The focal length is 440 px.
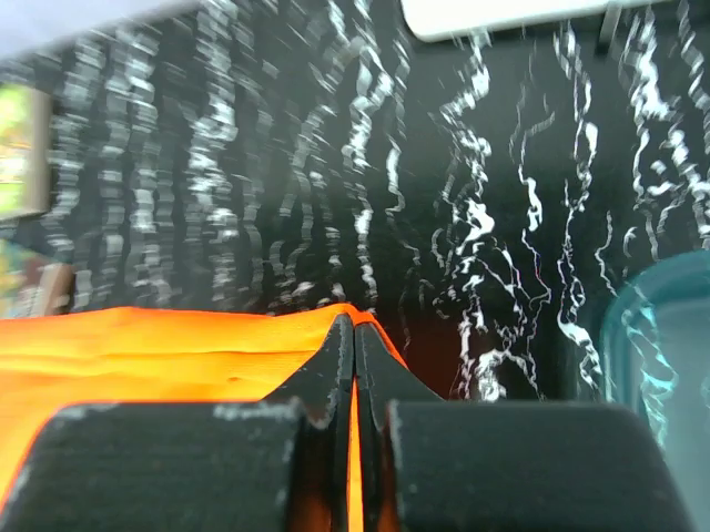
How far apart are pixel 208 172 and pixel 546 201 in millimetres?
410

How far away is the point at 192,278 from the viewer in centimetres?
55.3

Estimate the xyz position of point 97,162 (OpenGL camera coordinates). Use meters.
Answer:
(-0.387, 0.160, -0.635)

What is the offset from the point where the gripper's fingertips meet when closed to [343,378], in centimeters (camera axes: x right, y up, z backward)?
(-0.2, -0.3, 5.9)

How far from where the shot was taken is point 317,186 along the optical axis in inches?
19.97

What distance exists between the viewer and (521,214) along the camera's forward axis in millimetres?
428

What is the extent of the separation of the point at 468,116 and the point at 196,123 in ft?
1.169

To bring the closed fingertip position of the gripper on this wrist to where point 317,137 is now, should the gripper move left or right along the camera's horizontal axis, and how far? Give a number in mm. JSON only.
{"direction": "left", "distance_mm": 48}

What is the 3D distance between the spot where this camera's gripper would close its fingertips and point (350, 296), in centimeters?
33.1

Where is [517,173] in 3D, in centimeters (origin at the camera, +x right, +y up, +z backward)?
(15.8, 9.8, -43.4)

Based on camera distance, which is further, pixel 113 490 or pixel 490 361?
pixel 490 361

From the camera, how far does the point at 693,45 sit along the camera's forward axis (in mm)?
394

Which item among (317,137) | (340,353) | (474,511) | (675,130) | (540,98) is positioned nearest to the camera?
(474,511)

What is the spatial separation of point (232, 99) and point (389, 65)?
0.213 metres

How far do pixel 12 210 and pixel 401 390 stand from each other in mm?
783

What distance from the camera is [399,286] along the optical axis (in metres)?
0.462

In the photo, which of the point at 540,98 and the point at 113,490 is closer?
the point at 113,490

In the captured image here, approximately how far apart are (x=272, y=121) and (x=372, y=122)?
0.132 m

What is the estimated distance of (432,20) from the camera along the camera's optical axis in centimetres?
45.4

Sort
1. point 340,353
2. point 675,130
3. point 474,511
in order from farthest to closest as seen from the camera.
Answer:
point 675,130
point 340,353
point 474,511

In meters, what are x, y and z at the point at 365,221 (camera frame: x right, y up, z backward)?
(0.007, 0.055, -0.483)

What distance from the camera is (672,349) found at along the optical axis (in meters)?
0.372

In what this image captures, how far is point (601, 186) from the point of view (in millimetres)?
407

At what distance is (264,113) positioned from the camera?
0.544m

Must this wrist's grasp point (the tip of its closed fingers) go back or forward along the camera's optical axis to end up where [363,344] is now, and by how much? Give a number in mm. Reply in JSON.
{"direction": "back", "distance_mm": 35}

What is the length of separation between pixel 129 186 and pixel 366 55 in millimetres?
373
